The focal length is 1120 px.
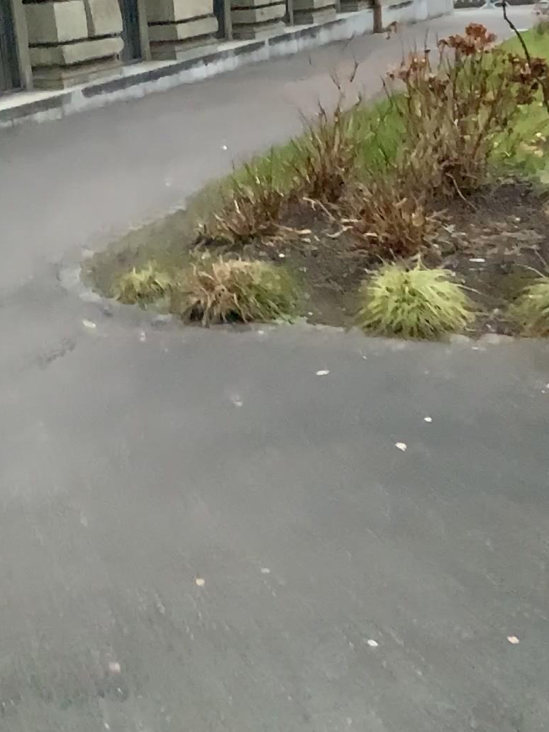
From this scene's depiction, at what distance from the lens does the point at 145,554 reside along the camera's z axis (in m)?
3.11

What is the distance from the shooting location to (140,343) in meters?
4.75

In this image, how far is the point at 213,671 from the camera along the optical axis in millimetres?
2612

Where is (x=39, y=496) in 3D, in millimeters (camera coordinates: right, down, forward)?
(-715, 396, 3464)

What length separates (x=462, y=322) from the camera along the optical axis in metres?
4.64

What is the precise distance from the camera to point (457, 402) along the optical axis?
398 centimetres

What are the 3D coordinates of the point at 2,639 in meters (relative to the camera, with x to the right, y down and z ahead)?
(-0.65, 0.65, 2.77)

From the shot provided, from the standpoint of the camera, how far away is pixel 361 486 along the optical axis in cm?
341

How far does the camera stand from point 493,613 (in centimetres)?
276

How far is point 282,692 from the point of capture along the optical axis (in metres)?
2.53

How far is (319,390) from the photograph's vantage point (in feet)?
13.6

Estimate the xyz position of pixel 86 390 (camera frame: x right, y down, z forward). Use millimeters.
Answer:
(-709, 94, 4271)
